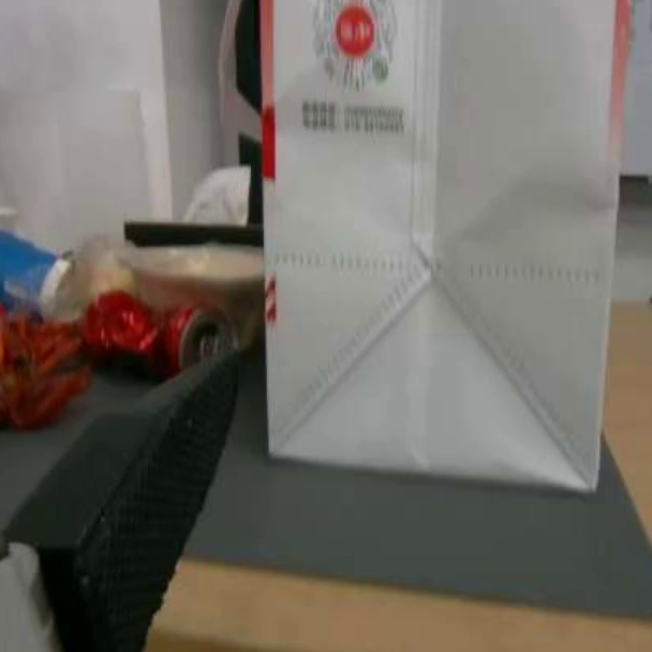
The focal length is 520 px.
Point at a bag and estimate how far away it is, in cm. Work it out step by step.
Pixel: (438, 222)
Opposite edges: (264, 223), (616, 223)
Apparent size = 616 - 264 = 352 px
Actual size ≈ 18.9 cm
Distance = focal length · actual size / apparent size = 520 · 18.9 / 352 = 27.9 cm
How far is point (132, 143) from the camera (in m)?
0.84
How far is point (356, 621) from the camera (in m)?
0.21
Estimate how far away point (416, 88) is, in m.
0.28
